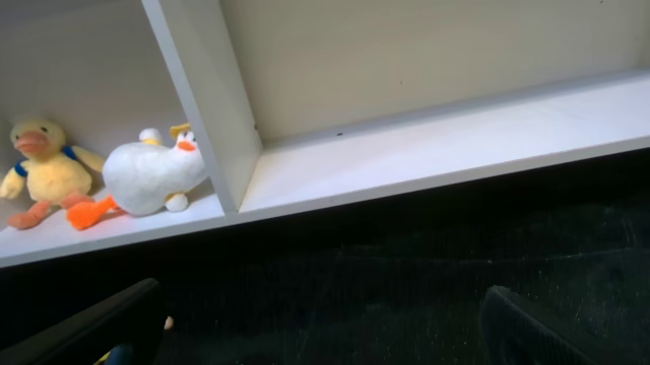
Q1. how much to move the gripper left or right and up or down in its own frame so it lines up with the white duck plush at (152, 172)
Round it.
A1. The alignment correction needed for the white duck plush at (152, 172) in the end effector's frame is 0.18 m left and 0.07 m down.

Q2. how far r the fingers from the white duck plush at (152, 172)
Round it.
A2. 0.29 m, roughly.

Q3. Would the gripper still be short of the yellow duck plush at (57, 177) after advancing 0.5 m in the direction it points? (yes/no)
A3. No

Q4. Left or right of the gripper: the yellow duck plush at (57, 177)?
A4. Left, that's it.

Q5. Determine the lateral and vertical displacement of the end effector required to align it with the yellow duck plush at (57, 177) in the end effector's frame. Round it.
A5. The gripper should go 0.33 m left and 0.11 m down.

